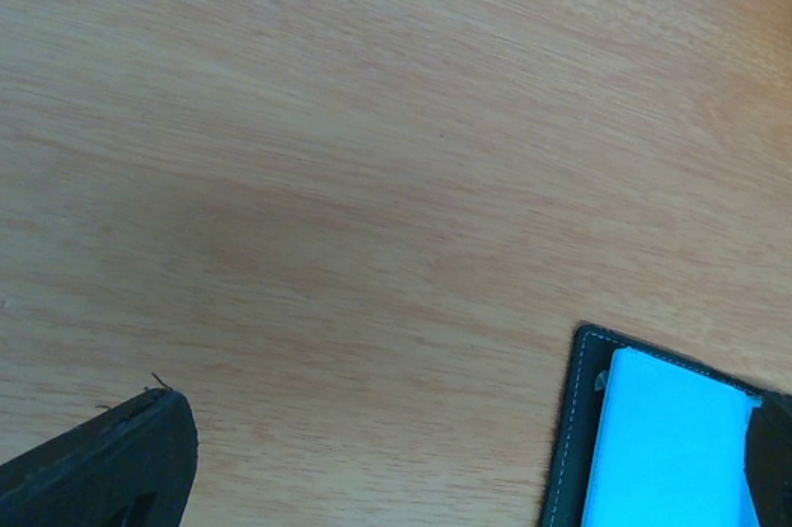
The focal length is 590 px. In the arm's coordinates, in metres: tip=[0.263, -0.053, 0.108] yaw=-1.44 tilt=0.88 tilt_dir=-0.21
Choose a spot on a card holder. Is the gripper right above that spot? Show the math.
Card holder: pixel (652, 480)
Where the gripper would land: (352, 430)
Offset right in the picture ~ 0.104 m
Offset up in the picture ~ -0.016 m
Picture right, in the arm's axes = (cos(yaw), sin(yaw)) = (cos(-1.44), sin(-1.44)) = (0.130, -0.991)
Picture up, in the arm's axes = (-sin(yaw), cos(yaw)) = (0.991, 0.130)
Move = offset right * picture right + offset up * picture up = 0.104 * (0.130, -0.991) + (-0.016) * (0.991, 0.130) = (-0.002, -0.105) m
New position = tip + move = (0.263, -0.053) + (-0.002, -0.105) = (0.261, -0.158) m
Distance to move = sqrt((-0.002)**2 + (-0.105)**2) = 0.105 m
Lined up (within 0.02 m)? 0.105 >= 0.02, so no
